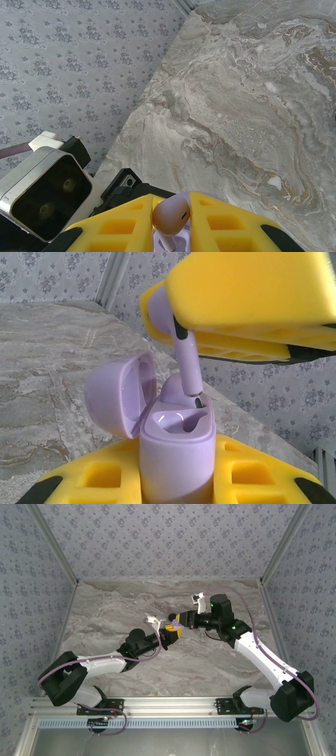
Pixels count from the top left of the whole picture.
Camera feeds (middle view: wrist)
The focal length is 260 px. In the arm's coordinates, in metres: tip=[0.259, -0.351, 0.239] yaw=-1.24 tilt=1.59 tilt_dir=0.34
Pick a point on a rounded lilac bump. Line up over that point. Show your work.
Rounded lilac bump: pixel (171, 388)
Spot straight below the gripper: (177, 451)
Gap right in the picture ≈ -0.012 m
Gap up in the picture ≈ 0.001 m
Picture right, in the arm's axes = (cos(yaw), sin(yaw)) = (cos(-1.24), sin(-1.24)) = (0.325, -0.946)
Picture up, in the arm's axes = (-sin(yaw), cos(yaw)) = (0.946, 0.325)
Move = gap right × picture right + gap up × picture up = -0.012 × (0.325, -0.946) + 0.001 × (0.946, 0.325) = (-0.003, 0.012) m
Target = tip + move = (0.259, -0.351) + (-0.003, 0.012) = (0.256, -0.339) m
Length of the move = √((-0.003)² + 0.012²) = 0.012 m
Lined up before moving (within 0.02 m)? 0.012 < 0.02, so yes
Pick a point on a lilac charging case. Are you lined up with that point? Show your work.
Lilac charging case: pixel (177, 459)
Spot straight below the gripper: (177, 451)
Gap right in the picture ≈ -0.009 m
Gap up in the picture ≈ -0.026 m
Picture right, in the arm's axes = (cos(yaw), sin(yaw)) = (cos(-1.24), sin(-1.24)) = (0.325, -0.946)
Picture up, in the arm's axes = (-sin(yaw), cos(yaw)) = (0.946, 0.325)
Move = gap right × picture right + gap up × picture up = -0.009 × (0.325, -0.946) + (-0.026) × (0.946, 0.325) = (-0.028, 0.000) m
Target = tip + move = (0.259, -0.351) + (-0.028, 0.000) = (0.231, -0.351) m
Length of the move = √((-0.028)² + 0.000²) = 0.028 m
Lined up (within 0.02 m)? 0.028 ≥ 0.02, so no
